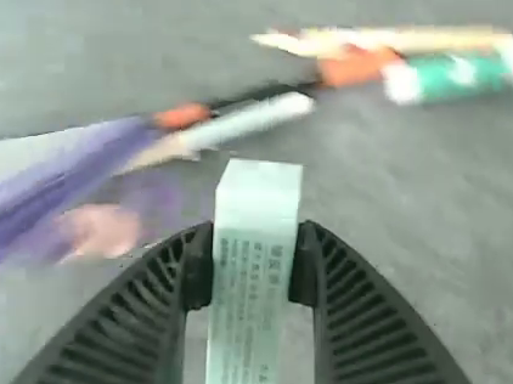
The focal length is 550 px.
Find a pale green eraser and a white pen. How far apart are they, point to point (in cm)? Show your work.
Pale green eraser: pixel (248, 284), depth ≈ 12.4 cm
White pen: pixel (248, 117), depth ≈ 31.6 cm
Gap across the image ≈ 5.2 cm
Depth gap = 31.6 - 12.4 = 19.2 cm
Straight-line distance = sqrt(gap across the image^2 + depth gap^2) = sqrt(5.2^2 + 19.2^2) = 19.9 cm
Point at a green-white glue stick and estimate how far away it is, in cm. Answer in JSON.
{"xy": [461, 72], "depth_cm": 29.7}
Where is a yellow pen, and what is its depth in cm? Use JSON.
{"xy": [376, 40], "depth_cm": 31.2}
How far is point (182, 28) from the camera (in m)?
0.327
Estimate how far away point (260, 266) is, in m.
0.123
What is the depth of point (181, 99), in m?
0.320
